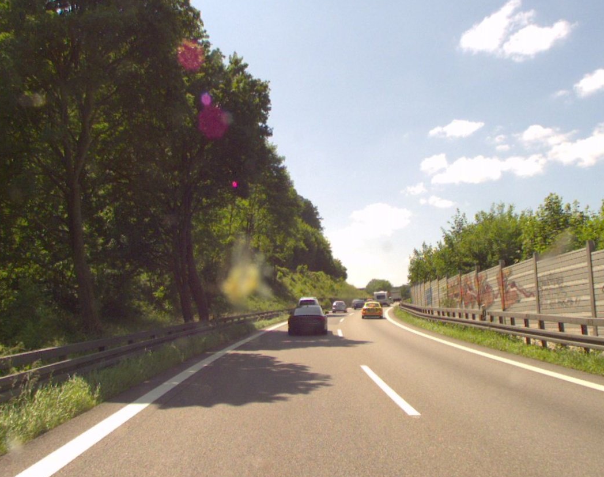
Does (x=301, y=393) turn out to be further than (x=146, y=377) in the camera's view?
No

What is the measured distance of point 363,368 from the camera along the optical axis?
12.9 meters

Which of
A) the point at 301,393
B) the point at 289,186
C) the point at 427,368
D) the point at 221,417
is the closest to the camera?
the point at 221,417

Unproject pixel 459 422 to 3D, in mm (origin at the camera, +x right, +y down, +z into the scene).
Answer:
(1987, 2329, 7065)

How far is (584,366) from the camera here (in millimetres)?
12853

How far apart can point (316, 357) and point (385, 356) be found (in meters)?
1.99

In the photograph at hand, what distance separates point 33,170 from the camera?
15641 millimetres

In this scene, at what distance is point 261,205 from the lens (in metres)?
63.6

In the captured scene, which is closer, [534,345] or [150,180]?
[534,345]

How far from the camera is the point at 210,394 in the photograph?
29.7 ft

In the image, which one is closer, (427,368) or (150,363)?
(150,363)

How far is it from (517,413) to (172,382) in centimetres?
620

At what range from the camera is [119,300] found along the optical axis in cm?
3568

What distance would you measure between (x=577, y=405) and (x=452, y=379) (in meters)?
2.96

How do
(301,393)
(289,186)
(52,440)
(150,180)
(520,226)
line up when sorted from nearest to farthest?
(52,440)
(301,393)
(150,180)
(520,226)
(289,186)

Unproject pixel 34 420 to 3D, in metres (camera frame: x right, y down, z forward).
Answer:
(-3.26, 2.18, 6.41)

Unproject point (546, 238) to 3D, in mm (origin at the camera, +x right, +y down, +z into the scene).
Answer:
(11380, 68, 27281)

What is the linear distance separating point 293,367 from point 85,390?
591 centimetres

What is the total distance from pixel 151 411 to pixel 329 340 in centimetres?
1498

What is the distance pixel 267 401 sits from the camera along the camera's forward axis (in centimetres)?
834

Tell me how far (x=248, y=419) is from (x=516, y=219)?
28.3 meters

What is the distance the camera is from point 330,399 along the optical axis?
8661 mm

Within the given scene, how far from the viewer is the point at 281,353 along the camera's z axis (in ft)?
55.2
